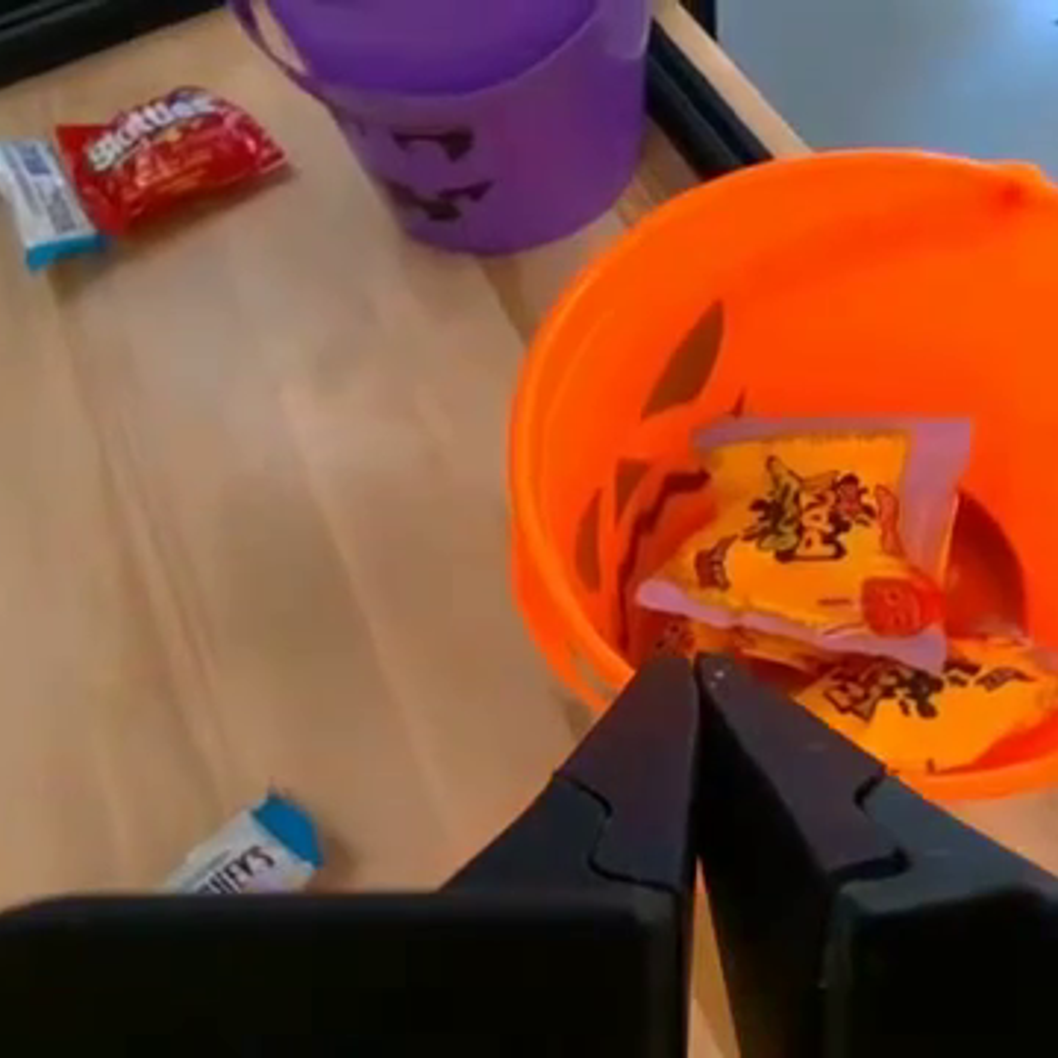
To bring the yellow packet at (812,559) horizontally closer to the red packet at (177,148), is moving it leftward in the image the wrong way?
no
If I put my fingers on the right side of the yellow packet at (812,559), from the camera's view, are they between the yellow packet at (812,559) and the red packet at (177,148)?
no
